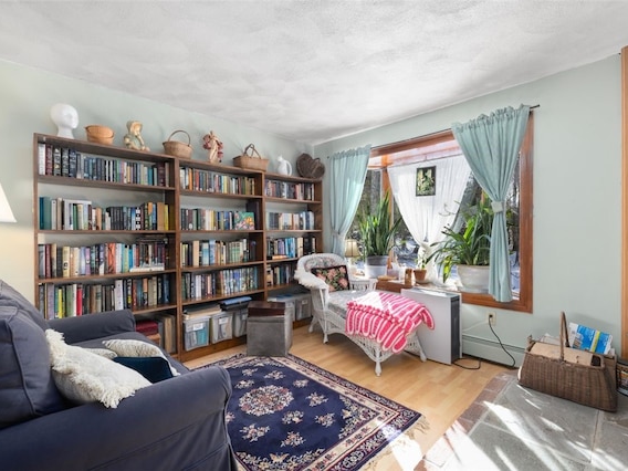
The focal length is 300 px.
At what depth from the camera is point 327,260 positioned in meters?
3.72

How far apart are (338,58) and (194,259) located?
7.22 feet

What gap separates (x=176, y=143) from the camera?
2.80 m

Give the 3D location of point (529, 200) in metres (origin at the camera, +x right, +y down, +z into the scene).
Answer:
(1.82, -0.29, 2.42)

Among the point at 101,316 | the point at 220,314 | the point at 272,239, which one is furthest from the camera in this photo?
the point at 272,239

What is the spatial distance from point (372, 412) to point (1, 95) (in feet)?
11.3

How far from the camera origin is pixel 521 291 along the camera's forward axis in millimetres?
2473

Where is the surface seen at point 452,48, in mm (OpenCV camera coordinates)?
(950, -1278, 1988)

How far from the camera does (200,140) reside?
3.25 m

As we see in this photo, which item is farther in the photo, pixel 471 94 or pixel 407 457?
pixel 471 94

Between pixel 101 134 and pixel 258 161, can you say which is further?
pixel 258 161

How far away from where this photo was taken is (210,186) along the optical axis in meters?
3.16

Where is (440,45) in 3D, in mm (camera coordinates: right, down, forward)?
(857, -1278, 1970)

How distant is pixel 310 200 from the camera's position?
160 inches

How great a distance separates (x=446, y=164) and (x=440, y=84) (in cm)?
89

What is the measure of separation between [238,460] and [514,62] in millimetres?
3155

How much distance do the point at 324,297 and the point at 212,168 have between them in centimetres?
180

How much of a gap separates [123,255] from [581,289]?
3.70 m

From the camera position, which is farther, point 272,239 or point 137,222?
point 272,239

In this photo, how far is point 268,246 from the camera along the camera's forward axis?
3633 millimetres

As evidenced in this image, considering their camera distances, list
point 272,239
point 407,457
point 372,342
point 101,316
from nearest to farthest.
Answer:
point 407,457 → point 101,316 → point 372,342 → point 272,239

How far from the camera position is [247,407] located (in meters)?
2.05

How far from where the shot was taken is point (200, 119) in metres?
3.25
